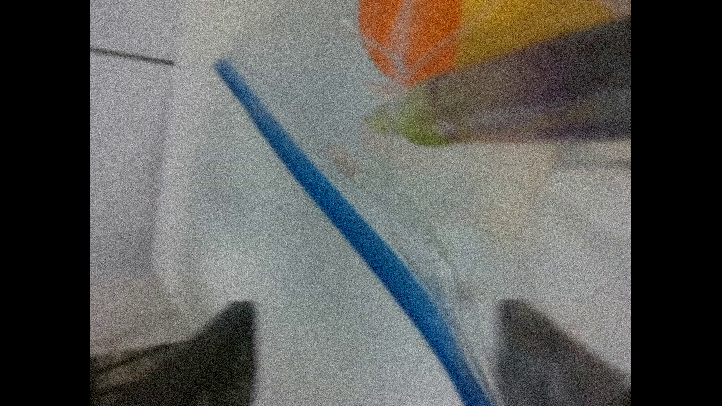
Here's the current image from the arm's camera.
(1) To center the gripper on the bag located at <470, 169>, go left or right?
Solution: right
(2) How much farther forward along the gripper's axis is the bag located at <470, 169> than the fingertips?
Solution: 21.0 cm
